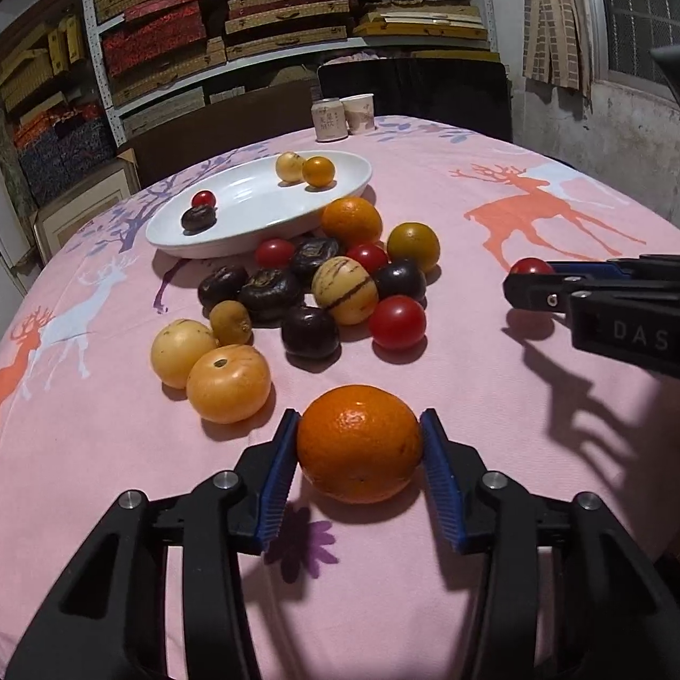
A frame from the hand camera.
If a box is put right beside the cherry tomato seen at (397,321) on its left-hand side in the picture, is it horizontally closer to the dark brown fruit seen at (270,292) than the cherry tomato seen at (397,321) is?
Yes
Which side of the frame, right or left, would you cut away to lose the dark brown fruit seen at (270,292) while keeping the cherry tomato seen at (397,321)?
Left
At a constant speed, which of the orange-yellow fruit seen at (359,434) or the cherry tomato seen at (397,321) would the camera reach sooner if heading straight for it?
The orange-yellow fruit
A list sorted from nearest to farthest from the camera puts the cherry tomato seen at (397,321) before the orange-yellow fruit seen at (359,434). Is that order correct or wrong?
Wrong
